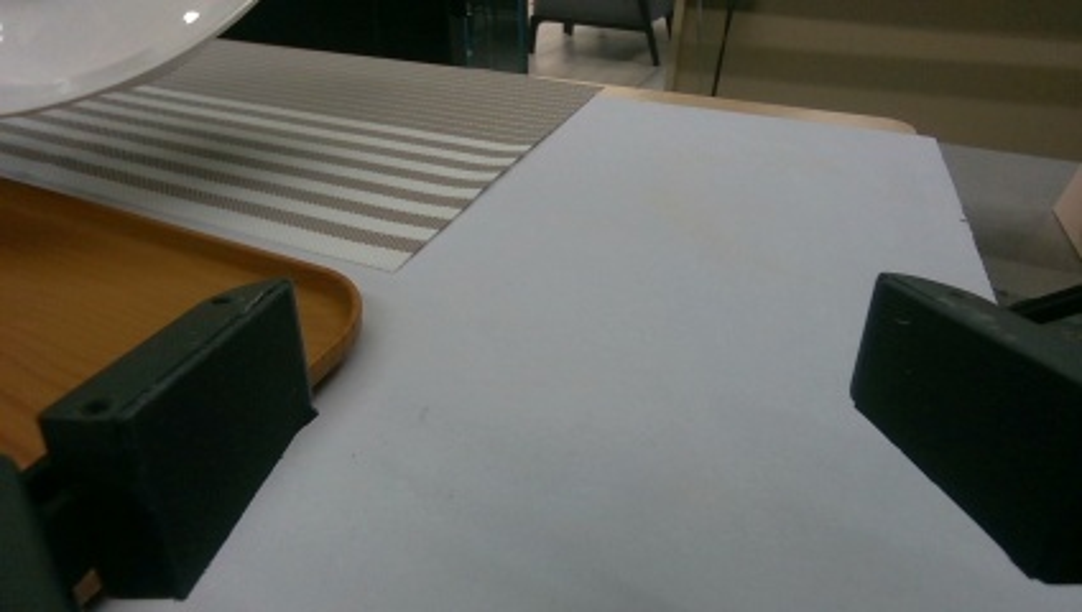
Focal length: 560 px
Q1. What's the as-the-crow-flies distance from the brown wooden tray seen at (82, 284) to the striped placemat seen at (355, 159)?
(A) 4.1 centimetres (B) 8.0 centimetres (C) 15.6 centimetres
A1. (C) 15.6 centimetres

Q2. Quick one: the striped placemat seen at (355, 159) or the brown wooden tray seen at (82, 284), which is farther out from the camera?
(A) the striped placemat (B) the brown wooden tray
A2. (A) the striped placemat

